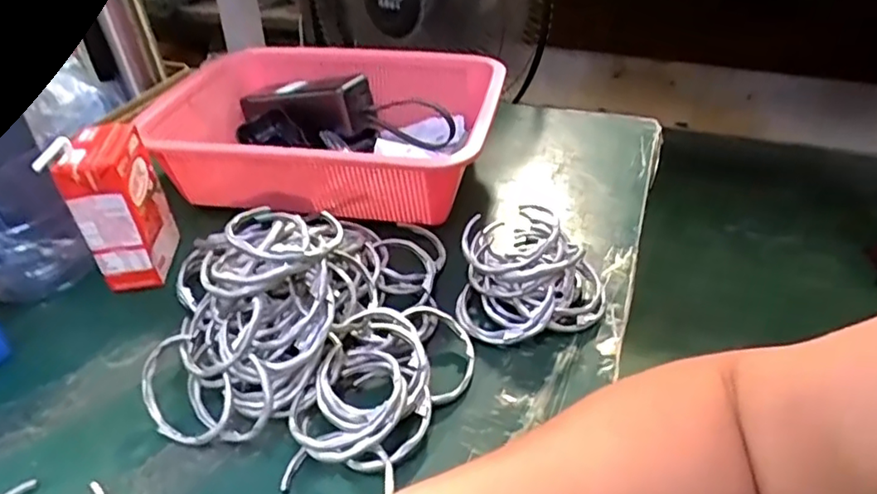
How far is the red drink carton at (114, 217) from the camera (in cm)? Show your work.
Edges: (63, 136), (160, 286)
Actual size ≈ 13.4 cm
Size in the image = √((160 − 63)² + (286 − 136)²) = 179 px
Focal length ≈ 620 px
Distance from the camera = focal length × actual size / size in the image = 620 × 13.4 / 179 = 46.4 cm
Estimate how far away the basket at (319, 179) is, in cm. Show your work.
Edges: (136, 116), (484, 142)
Actual size ≈ 32.4 cm
Size in the image = √((484 − 136)² + (142 − 116)²) = 349 px
Distance from the camera = focal length × actual size / size in the image = 620 × 32.4 / 349 = 57.6 cm
